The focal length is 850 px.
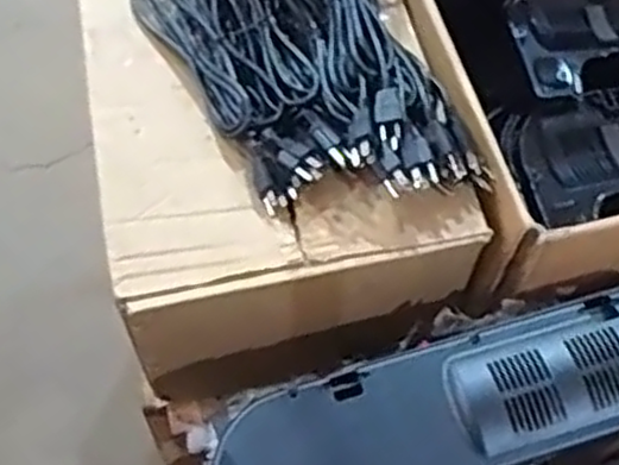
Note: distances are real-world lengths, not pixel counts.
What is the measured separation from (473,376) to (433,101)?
10.14 inches

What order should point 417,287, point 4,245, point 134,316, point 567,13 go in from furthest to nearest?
point 4,245, point 567,13, point 417,287, point 134,316

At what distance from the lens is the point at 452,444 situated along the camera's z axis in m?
0.696

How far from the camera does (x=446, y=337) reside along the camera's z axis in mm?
773

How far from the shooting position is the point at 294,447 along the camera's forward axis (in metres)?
0.692

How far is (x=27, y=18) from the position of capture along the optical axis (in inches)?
83.51

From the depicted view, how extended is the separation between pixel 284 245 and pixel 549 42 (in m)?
0.380

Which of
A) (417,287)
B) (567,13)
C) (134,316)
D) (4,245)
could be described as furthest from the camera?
(4,245)

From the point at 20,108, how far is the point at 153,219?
139.8 centimetres

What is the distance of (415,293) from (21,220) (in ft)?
4.180

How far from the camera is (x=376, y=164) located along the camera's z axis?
0.750 m

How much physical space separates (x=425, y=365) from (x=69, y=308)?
4.325ft

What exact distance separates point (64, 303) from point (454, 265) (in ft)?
4.162

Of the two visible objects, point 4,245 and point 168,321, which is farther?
point 4,245

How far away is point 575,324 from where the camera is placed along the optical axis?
2.399 feet

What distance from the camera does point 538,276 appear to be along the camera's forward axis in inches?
31.74

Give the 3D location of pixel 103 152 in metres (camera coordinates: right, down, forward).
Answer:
(-0.190, -0.075, 0.798)

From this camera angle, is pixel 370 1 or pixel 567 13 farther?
pixel 567 13

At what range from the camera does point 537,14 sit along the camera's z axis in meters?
0.924

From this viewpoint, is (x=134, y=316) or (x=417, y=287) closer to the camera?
(x=134, y=316)

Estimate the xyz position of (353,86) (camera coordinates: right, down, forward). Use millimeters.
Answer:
(42, -139, 798)

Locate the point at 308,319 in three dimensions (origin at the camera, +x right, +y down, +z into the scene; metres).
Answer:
(0.000, 0.081, 0.813)

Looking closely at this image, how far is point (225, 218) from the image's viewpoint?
2.594 ft
